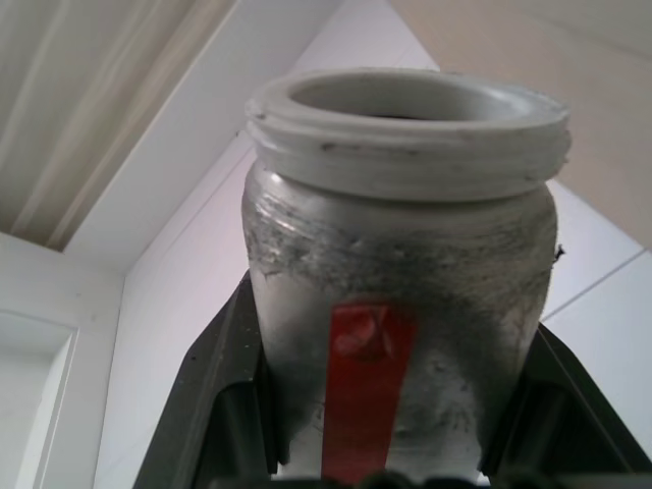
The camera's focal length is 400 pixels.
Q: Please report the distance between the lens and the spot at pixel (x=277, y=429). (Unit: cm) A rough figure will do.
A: The spot at pixel (x=277, y=429) sits about 7 cm away.
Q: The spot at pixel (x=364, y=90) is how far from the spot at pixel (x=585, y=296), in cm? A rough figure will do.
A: Roughly 64 cm.
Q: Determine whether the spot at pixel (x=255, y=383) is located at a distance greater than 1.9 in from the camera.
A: yes
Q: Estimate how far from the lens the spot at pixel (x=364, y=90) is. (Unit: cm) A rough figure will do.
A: 7 cm or so.
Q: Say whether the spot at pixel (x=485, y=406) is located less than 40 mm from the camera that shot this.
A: no
